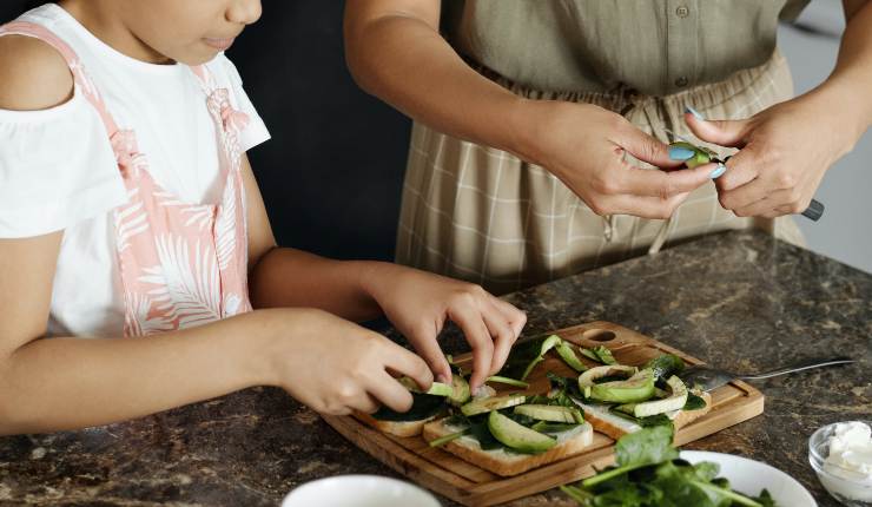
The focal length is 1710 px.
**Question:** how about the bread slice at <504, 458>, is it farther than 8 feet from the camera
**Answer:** No

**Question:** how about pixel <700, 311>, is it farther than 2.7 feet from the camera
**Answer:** Yes

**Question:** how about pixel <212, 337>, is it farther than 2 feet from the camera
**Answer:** Yes

